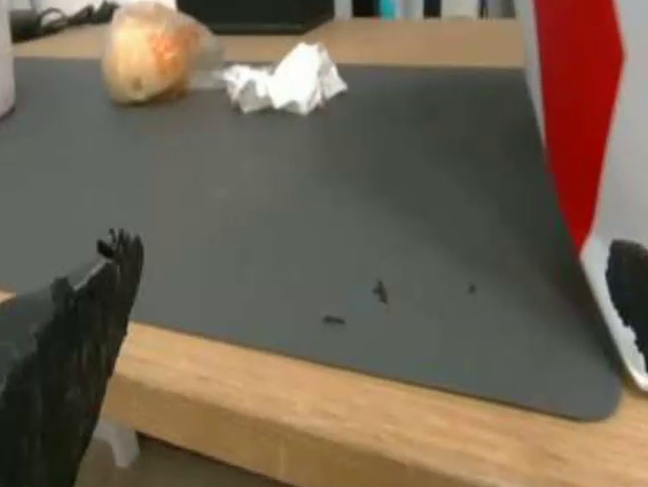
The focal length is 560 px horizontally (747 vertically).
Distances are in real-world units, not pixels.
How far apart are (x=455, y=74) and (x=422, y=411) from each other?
0.380 m

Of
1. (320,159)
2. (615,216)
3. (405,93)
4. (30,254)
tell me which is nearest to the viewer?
(615,216)

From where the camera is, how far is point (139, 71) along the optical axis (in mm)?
512

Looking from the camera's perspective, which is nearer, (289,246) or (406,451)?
(406,451)

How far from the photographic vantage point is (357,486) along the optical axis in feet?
0.686

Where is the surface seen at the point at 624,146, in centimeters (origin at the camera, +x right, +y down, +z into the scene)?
(10.4, -2.5, 19.2)

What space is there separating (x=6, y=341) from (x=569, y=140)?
20.4 cm

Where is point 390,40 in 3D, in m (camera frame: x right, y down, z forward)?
(0.081, -0.183, 0.680)

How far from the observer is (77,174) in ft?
1.324

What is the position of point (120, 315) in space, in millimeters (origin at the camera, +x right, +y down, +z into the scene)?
(-42, 11, 118)

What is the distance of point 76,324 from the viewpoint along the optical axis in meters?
0.099

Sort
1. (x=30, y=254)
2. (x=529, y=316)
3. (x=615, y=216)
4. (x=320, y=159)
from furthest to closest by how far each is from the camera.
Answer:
(x=320, y=159) → (x=30, y=254) → (x=529, y=316) → (x=615, y=216)

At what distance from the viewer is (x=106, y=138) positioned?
0.457 meters

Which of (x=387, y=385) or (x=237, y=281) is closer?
(x=387, y=385)

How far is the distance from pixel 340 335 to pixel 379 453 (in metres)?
0.057

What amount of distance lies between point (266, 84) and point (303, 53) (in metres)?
0.040

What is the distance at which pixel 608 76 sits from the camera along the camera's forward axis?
0.637ft

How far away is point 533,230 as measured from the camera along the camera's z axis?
1.032 feet

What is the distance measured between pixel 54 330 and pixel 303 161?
312mm

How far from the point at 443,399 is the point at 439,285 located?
2.64 inches

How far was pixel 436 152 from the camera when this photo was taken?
1.321 ft

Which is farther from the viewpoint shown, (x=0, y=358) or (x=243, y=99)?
(x=243, y=99)

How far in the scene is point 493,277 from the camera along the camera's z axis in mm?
280
